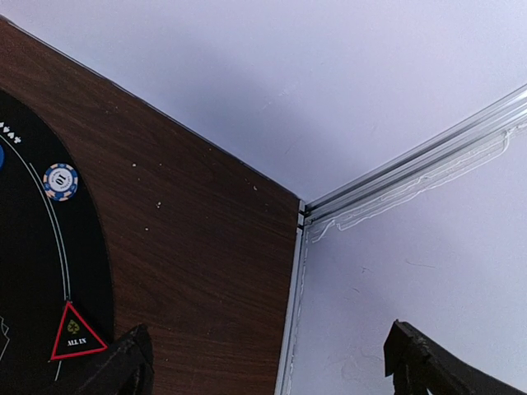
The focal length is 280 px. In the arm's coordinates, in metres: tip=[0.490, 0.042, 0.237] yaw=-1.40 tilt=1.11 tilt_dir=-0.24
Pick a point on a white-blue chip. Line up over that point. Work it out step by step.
White-blue chip: pixel (61, 177)
Going straight down, the gripper lands at: (138, 338)
Gap right in the image ≈ -0.121 m
Gap up in the image ≈ 0.145 m
Image right, in the arm's axes = (cos(yaw), sin(yaw)) = (cos(-1.40), sin(-1.40)) = (0.170, -0.985)
Image up, in the arm's axes = (-sin(yaw), cos(yaw)) = (0.985, 0.170)
Move = gap right × image right + gap up × image up = -0.121 × (0.170, -0.985) + 0.145 × (0.985, 0.170) = (0.122, 0.144) m
Target = tip + move = (0.490, 0.042) + (0.122, 0.144) = (0.612, 0.186) m
Length of the move = √(0.122² + 0.144²) = 0.189 m
Lined up already (within 0.02 m)? 0.189 ≥ 0.02, so no
